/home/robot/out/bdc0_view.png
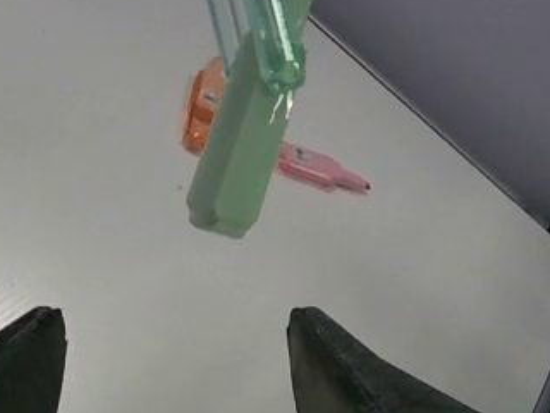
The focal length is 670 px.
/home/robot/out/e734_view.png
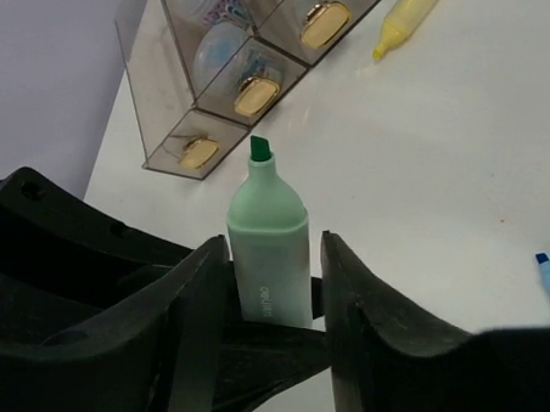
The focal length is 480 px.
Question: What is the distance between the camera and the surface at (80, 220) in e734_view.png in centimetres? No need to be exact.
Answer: 17 cm

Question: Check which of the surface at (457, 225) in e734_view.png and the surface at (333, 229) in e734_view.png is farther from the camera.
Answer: the surface at (333, 229) in e734_view.png

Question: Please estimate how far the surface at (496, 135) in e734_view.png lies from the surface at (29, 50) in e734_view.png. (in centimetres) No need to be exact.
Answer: 55 cm

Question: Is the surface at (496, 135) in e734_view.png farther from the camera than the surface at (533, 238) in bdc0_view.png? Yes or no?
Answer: no

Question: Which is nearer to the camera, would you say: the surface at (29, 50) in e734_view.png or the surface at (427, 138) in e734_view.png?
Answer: the surface at (427, 138) in e734_view.png

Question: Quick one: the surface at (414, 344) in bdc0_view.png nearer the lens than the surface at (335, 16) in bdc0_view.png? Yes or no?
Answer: yes

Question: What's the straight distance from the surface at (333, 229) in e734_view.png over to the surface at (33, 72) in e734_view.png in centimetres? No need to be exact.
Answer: 46 cm

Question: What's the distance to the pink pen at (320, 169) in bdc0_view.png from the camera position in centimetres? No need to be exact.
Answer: 52 cm

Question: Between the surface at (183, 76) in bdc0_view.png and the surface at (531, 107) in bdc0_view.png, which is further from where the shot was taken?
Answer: the surface at (531, 107) in bdc0_view.png

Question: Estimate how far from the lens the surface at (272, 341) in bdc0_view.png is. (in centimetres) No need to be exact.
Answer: 41 cm

